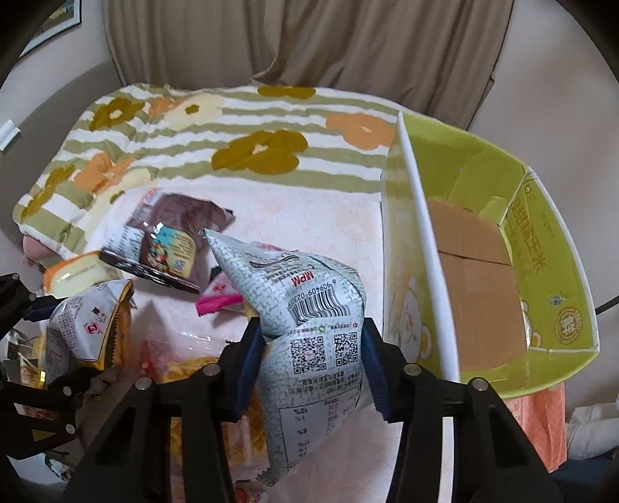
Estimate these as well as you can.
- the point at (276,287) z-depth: 0.11 meters
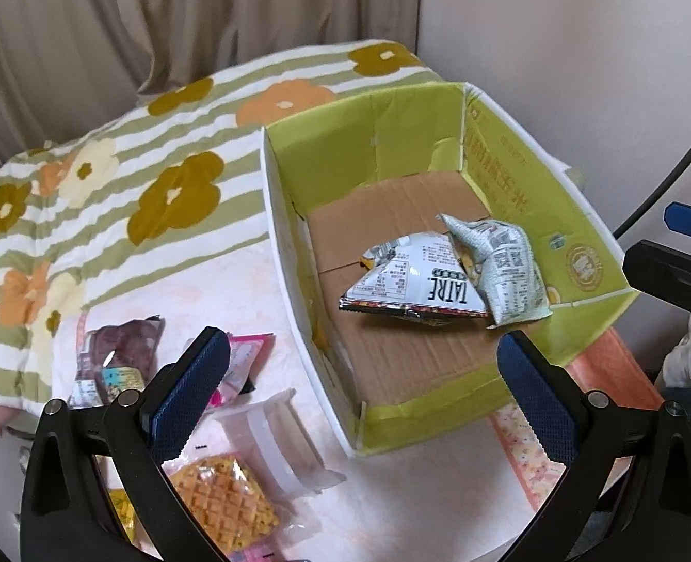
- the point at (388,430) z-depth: 0.21 meters
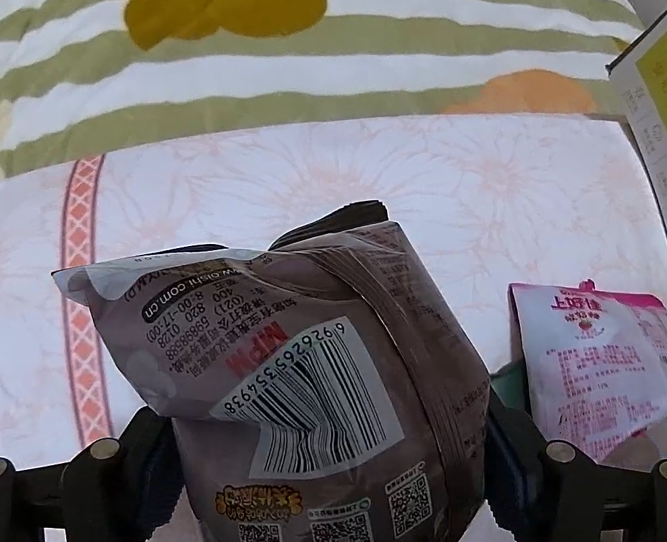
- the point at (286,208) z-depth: 0.18 meters
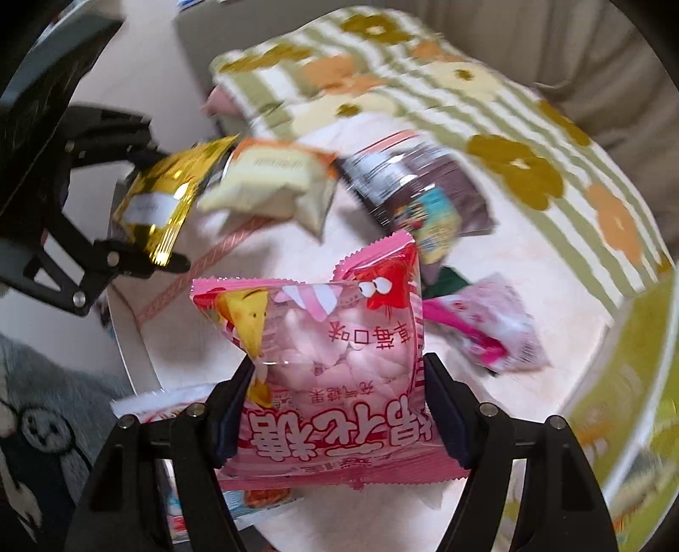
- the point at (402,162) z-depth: 0.16 meters
